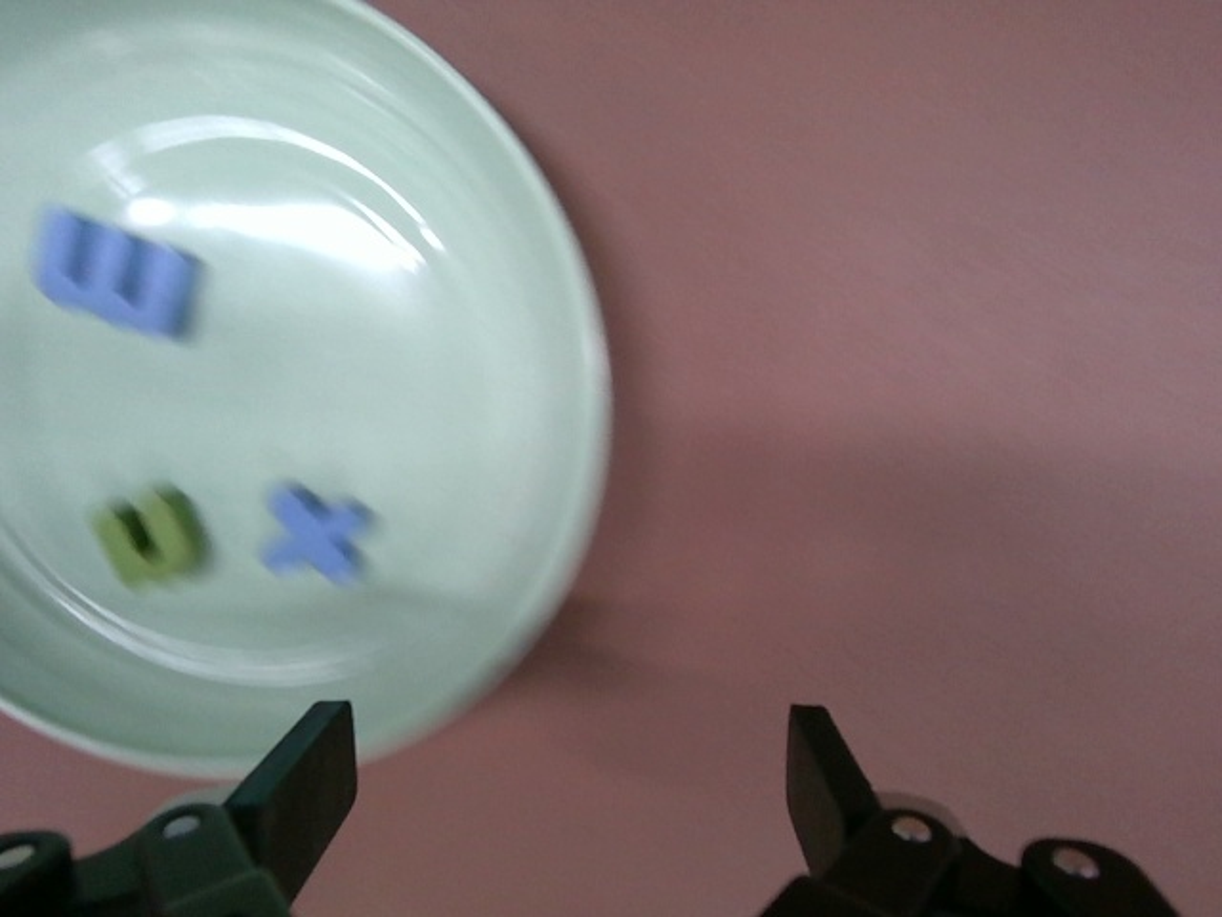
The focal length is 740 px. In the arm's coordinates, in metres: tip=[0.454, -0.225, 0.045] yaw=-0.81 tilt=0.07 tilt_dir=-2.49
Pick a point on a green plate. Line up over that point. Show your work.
Green plate: pixel (392, 352)
Going straight down, the gripper lands at: (583, 650)
Gap right in the image ≈ -0.048 m
Gap up in the image ≈ 0.087 m
Image right, in the arm's axes = (cos(yaw), sin(yaw)) = (cos(-0.81), sin(-0.81)) = (0.689, -0.724)
Image up, in the arm's axes = (-sin(yaw), cos(yaw)) = (0.724, 0.689)
Move = gap right · image right + gap up · image up = -0.048 · (0.689, -0.724) + 0.087 · (0.724, 0.689) = (0.030, 0.095) m
Goal = tip + move = (0.454, -0.225) + (0.030, 0.095) = (0.484, -0.130) m
Length of the move = √(0.030² + 0.095²) = 0.100 m
Lined up to begin with (within 0.02 m)? 0.100 ≥ 0.02, so no
